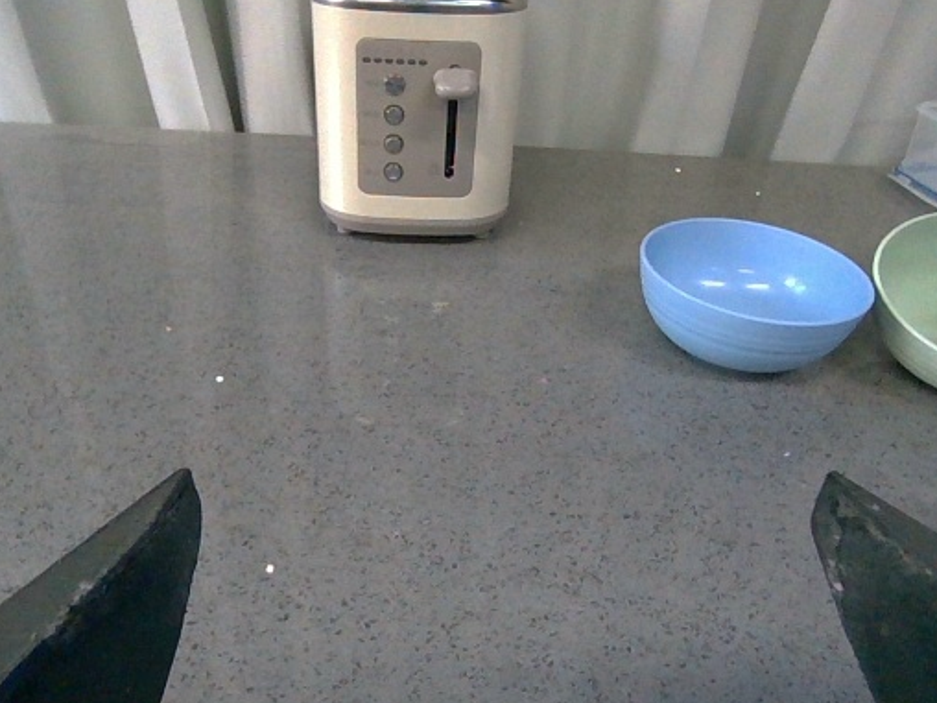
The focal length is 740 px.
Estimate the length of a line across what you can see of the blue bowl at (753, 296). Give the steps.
Real size ≈ 12.0 cm
Edges: (640, 269), (857, 323)
Size in the image = √((857 − 640)² + (323 − 269)²) = 224 px
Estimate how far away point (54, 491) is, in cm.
34.8
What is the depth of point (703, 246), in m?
0.506
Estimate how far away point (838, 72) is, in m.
0.735
